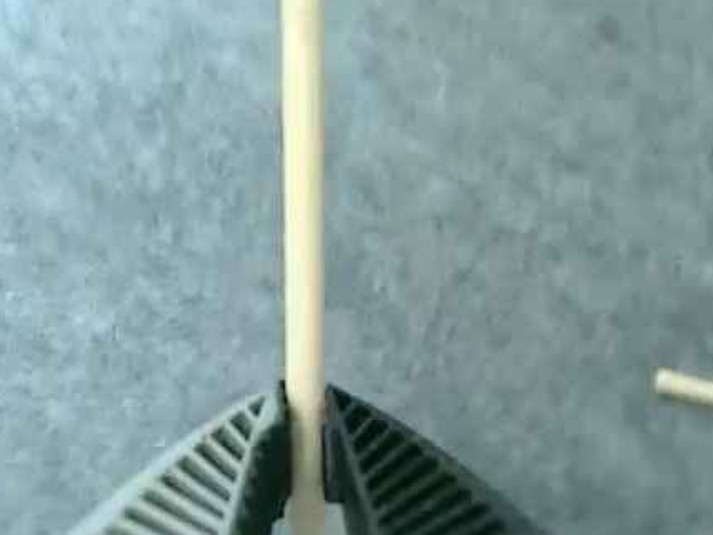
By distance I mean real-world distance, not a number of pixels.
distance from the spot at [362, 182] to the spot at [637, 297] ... 8.1 centimeters
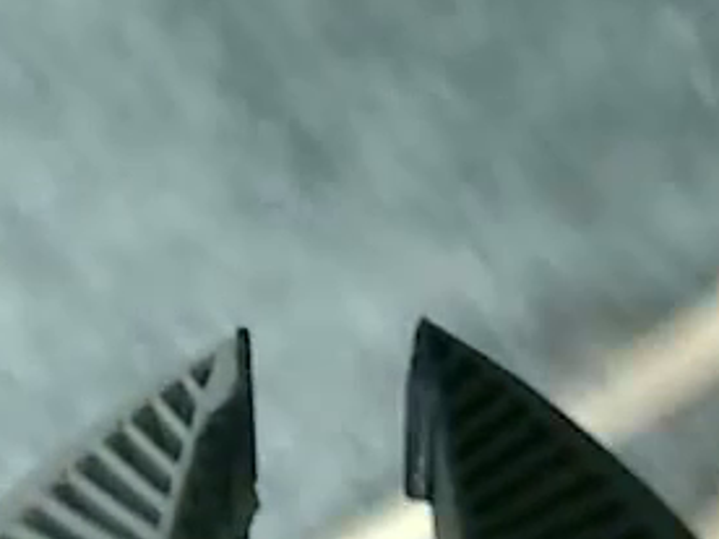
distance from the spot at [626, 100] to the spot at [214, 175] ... 4.8 centimeters
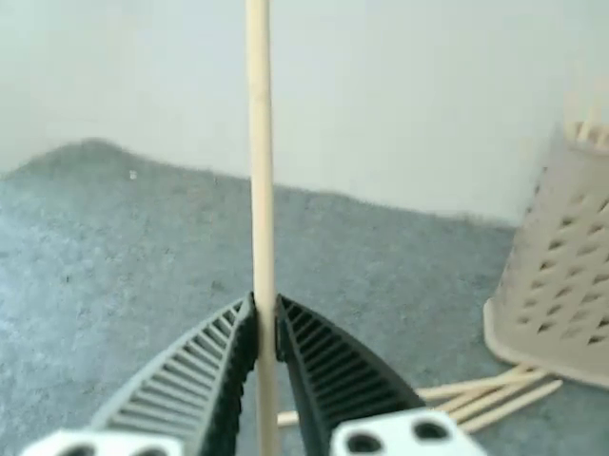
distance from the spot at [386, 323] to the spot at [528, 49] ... 29.7 centimeters
